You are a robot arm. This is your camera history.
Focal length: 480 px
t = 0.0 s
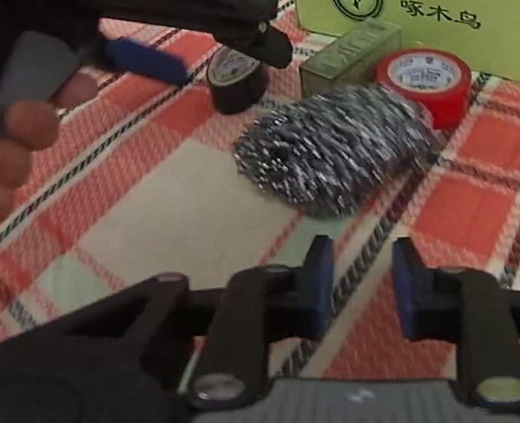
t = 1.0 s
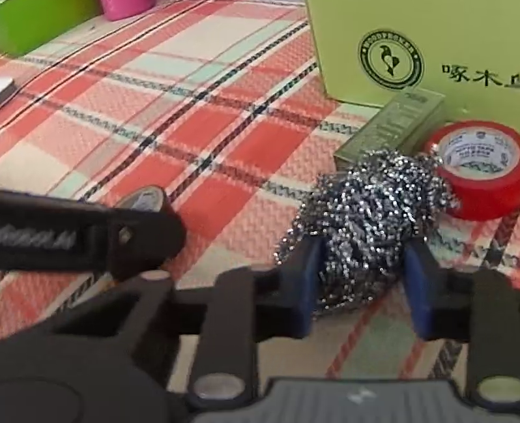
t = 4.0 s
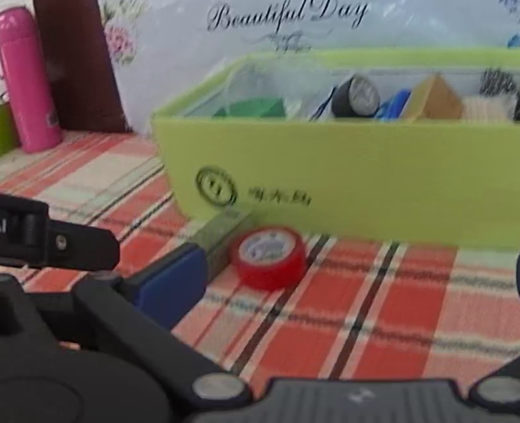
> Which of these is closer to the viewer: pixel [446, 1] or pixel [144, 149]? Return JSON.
{"answer": "pixel [446, 1]"}
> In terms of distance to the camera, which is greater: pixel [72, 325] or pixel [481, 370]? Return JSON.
{"answer": "pixel [481, 370]"}
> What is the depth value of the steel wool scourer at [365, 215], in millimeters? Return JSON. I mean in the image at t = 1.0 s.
{"answer_mm": 138}
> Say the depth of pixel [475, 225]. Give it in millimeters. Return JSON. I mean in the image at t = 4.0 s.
{"answer_mm": 276}
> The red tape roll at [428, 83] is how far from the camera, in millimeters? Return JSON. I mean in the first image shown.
{"answer_mm": 210}
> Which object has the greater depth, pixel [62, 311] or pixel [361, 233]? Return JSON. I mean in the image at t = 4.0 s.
{"answer": "pixel [361, 233]"}
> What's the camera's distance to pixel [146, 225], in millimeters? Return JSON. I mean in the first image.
{"answer_mm": 207}
